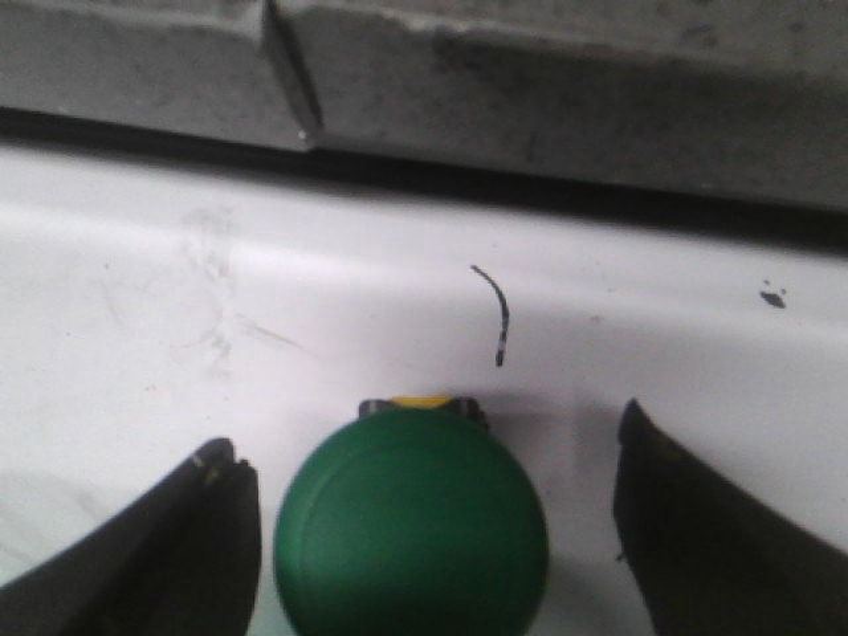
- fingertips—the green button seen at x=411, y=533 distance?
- The fingertips are 0.029 m from the green button seen at x=411, y=533.
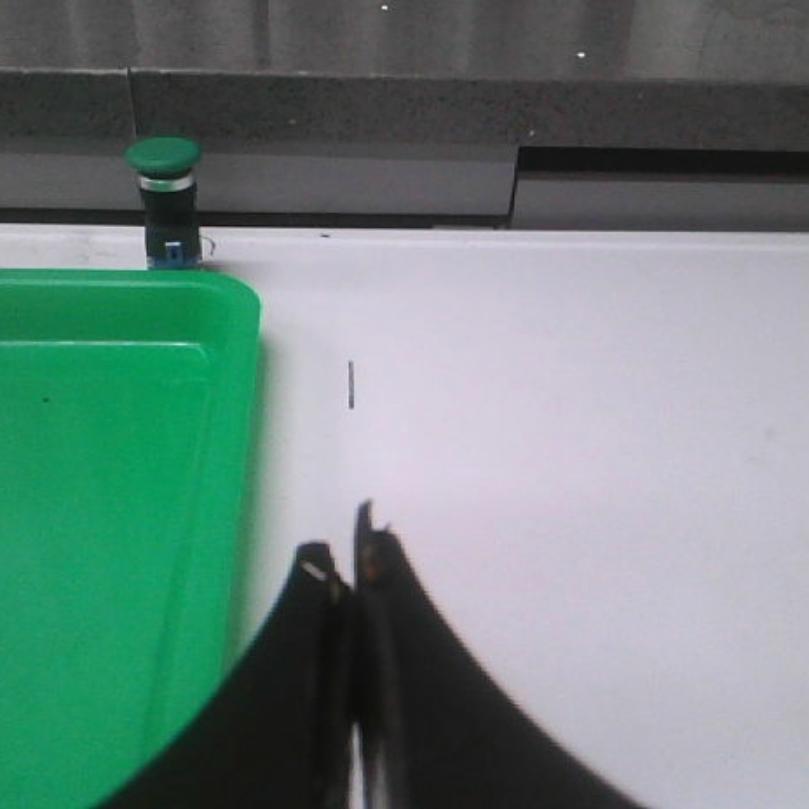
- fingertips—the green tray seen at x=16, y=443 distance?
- The fingertips are 0.277 m from the green tray seen at x=16, y=443.
